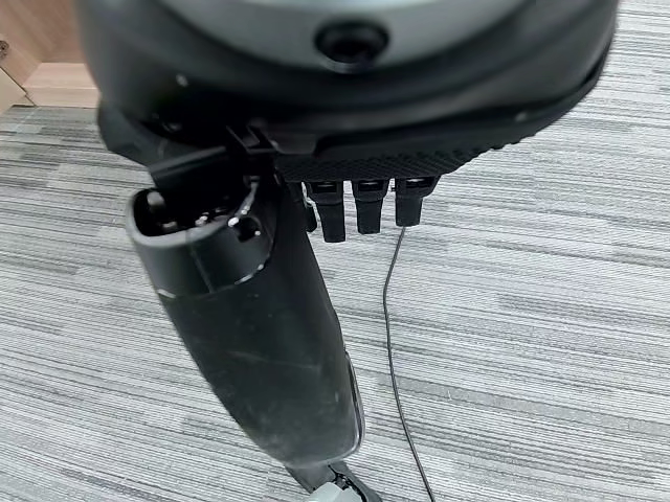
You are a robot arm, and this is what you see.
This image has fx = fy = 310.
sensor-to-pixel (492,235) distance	66.4 centimeters.
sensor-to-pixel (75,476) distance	55.6 centimeters.
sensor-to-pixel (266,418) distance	7.6 centimeters.
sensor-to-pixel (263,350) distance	6.4 centimeters.
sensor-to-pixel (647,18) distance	88.2 centimeters.
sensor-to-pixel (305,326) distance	6.7 centimeters.
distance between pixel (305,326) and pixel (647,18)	141.8 centimeters.
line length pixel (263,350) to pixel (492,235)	69.6 centimeters.
